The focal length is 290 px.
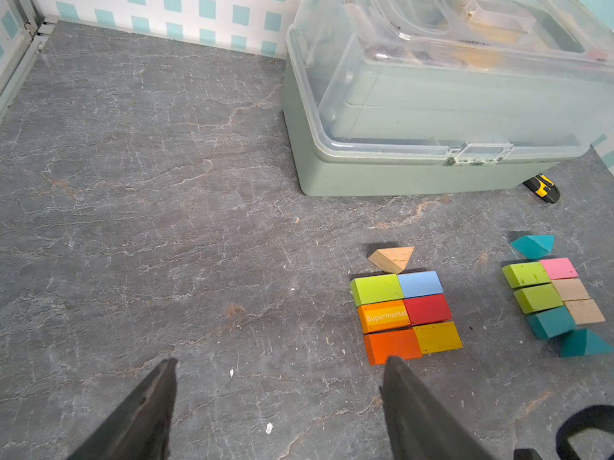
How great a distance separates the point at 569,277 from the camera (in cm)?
47.8

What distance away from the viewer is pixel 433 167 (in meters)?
0.391

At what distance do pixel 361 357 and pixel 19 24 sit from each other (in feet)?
2.395

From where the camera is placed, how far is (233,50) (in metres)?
0.514

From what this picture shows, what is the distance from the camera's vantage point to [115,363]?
265 millimetres

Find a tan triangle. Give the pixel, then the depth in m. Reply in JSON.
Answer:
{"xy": [392, 257], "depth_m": 0.380}

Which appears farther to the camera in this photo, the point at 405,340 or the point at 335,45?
the point at 405,340

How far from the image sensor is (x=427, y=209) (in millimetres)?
475

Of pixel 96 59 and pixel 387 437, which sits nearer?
pixel 387 437

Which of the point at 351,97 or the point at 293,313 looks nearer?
the point at 351,97

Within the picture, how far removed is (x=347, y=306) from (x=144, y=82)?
43.9cm

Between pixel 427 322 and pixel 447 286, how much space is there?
3.02 inches

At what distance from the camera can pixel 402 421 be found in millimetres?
86

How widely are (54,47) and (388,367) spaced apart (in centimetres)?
60.6

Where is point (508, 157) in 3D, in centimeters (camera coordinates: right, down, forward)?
(26.4, -9.1, 40.5)

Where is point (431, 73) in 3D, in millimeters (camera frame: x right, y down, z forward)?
(117, -141, 281)

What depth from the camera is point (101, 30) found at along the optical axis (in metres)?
0.444

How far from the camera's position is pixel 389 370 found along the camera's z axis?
9.5 cm
